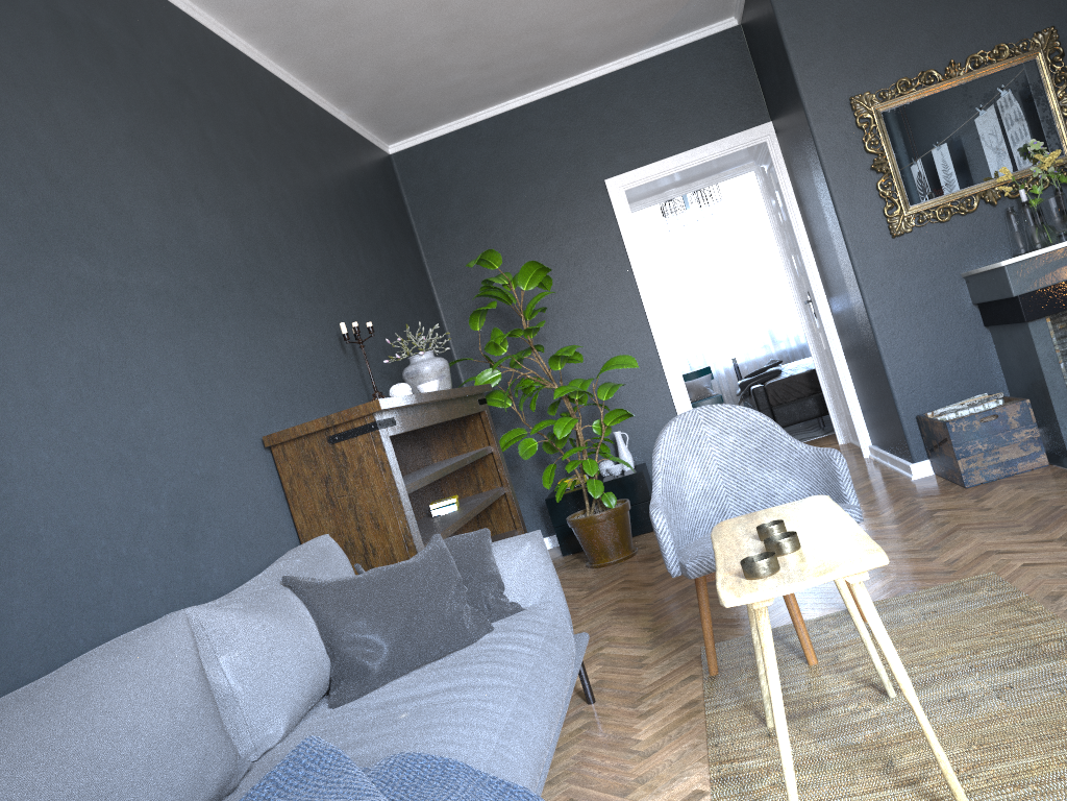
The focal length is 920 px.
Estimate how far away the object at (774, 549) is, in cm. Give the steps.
Opposite edges: (793, 531), (746, 578)
Actual span ≈ 14.1 cm
Span in the image = √((793 − 746)² + (578 − 531)²) = 66 px
Depth = focal length × actual span / span in the image = 920 × 14.1 / 66 = 196.5 cm
